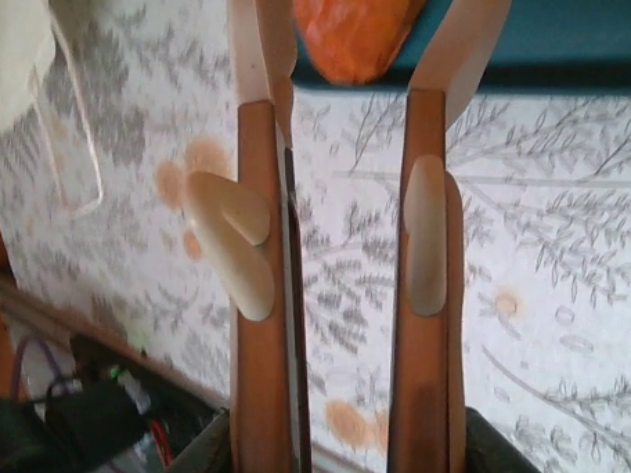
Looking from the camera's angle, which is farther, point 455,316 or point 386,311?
point 386,311

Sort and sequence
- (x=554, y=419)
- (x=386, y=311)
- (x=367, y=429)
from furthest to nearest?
1. (x=367, y=429)
2. (x=386, y=311)
3. (x=554, y=419)

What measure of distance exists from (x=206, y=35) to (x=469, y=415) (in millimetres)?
240

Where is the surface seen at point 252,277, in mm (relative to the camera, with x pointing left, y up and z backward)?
(10, -6, -83)

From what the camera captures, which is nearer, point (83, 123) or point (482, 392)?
point (482, 392)

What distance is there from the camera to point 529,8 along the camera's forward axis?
0.163m

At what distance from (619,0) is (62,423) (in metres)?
0.414

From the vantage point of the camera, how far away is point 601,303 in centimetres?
17.9

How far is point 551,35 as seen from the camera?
161 millimetres

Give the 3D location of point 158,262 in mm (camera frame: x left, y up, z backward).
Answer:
(108, -18, -375)

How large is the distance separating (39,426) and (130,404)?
6.7 cm

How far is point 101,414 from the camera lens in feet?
1.325

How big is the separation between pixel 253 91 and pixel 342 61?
0.098m

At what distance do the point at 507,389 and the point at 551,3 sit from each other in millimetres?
144

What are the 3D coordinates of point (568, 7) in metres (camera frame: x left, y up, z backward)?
(-0.074, 0.067, -0.156)

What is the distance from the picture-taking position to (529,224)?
0.189 metres

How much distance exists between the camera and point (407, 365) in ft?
0.261

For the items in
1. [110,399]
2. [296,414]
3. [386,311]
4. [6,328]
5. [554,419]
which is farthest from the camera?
[6,328]

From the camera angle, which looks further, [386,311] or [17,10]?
[17,10]

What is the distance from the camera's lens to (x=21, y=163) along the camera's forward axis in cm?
48.4

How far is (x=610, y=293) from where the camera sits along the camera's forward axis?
0.579 ft

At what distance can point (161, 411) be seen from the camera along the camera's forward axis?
41.9 centimetres

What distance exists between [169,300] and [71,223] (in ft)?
0.438
